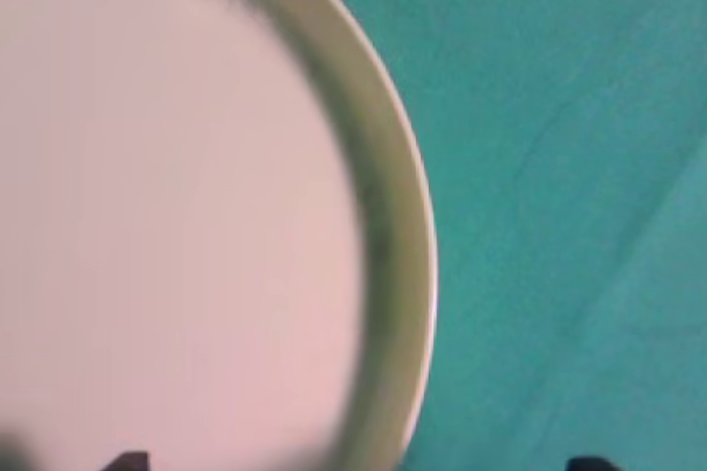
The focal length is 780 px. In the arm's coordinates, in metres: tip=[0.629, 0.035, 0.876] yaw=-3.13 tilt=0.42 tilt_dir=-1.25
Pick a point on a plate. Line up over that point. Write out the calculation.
Plate: at (141, 228)
Spot straight below the gripper: (387, 378)
Offset right in the picture ≈ -0.061 m
Offset up in the picture ≈ 0.036 m
Picture right, in the arm's axes = (cos(yaw), sin(yaw)) = (cos(-3.13), sin(-3.13)) = (-1.000, -0.012)
Picture up, in the arm's axes = (-sin(yaw), cos(yaw)) = (0.012, -1.000)
Move = offset right × picture right + offset up × picture up = -0.061 × (-1.000, -0.012) + 0.036 × (0.012, -1.000) = (0.061, -0.035) m
Target = tip + move = (0.629, 0.035) + (0.061, -0.035) = (0.690, 0.000) m
Distance to move = √(0.061² + (-0.035)²) = 0.070 m
Lined up before the move (within 0.02 m)? 0.070 ≥ 0.02, so no
